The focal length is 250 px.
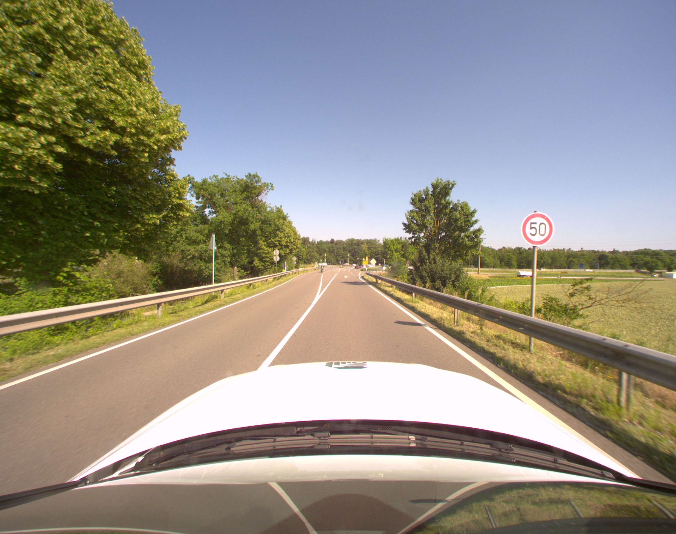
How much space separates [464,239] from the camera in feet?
50.0

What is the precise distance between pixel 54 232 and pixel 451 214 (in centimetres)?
1805

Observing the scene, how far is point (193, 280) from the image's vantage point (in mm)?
29623

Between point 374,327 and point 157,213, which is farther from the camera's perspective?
point 157,213

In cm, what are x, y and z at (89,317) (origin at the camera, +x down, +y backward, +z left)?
(105, -518, 518)

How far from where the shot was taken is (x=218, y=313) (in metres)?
8.49

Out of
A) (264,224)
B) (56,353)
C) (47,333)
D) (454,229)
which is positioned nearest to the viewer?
(56,353)

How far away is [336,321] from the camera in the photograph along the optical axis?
694cm

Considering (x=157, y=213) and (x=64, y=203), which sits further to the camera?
(x=157, y=213)

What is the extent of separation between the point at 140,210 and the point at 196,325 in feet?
17.9

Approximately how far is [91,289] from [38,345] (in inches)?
95.9

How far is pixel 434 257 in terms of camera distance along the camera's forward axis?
1691 cm

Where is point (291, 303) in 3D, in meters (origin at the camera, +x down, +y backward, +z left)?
(1.56, -10.41, 2.13)

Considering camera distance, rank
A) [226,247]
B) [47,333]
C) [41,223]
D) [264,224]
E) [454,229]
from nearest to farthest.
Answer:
[47,333] < [41,223] < [454,229] < [226,247] < [264,224]

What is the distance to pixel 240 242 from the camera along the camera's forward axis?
21.0m

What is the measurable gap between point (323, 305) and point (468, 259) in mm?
11873

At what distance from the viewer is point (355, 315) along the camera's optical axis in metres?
7.83

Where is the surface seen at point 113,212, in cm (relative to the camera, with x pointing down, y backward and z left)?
(-176, -848, 770)

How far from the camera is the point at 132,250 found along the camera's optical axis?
33.0 ft

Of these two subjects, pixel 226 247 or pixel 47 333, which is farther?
pixel 226 247

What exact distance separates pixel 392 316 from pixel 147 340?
6156 millimetres

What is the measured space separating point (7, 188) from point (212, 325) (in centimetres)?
536

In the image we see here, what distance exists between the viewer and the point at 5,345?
6.13m
